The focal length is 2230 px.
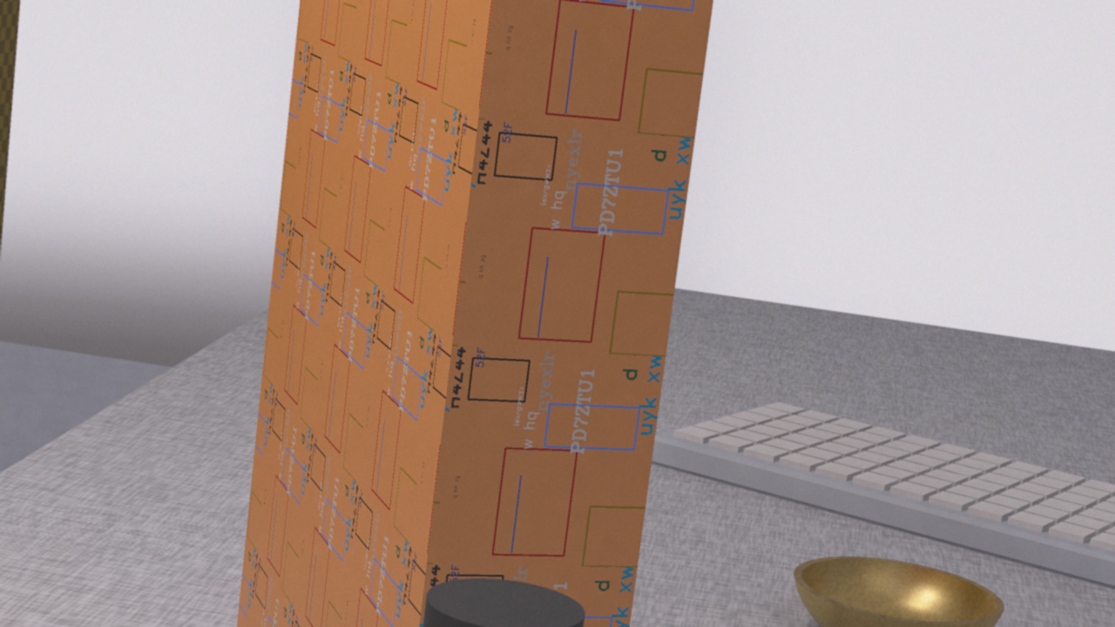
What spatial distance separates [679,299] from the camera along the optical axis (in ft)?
5.078

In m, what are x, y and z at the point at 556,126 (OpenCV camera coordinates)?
(0.000, -0.044, 0.525)

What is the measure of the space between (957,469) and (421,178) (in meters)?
0.566

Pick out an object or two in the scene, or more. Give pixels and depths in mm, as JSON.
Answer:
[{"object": "keyboard", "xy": [906, 485], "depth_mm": 1024}]

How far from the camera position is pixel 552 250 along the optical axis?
531 mm

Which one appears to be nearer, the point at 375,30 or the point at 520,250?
the point at 520,250

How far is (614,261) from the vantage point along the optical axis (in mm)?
537

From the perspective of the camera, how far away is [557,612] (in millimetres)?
418

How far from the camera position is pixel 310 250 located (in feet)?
2.182

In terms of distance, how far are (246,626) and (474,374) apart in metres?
0.221

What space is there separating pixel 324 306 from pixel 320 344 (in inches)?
0.45

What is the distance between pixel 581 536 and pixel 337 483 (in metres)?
0.098

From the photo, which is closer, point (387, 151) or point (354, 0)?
point (387, 151)

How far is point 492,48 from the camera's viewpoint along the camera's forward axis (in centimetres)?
51.6

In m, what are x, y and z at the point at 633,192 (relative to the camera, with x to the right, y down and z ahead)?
(0.018, -0.029, 0.535)

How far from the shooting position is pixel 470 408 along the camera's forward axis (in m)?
0.533

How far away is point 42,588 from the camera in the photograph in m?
0.789

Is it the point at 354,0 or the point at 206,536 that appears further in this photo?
the point at 206,536
